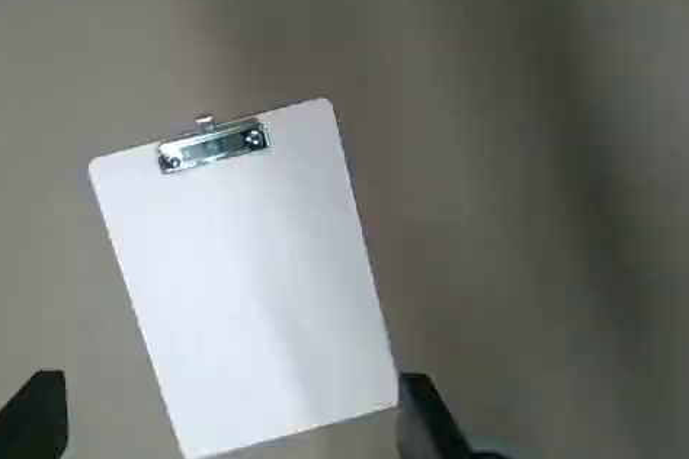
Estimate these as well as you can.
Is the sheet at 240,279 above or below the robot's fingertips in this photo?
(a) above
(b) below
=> a
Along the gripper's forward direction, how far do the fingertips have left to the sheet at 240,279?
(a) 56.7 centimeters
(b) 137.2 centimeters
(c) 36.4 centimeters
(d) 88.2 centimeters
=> c
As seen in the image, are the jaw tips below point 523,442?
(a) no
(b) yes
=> a
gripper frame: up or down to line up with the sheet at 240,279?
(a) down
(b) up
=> a
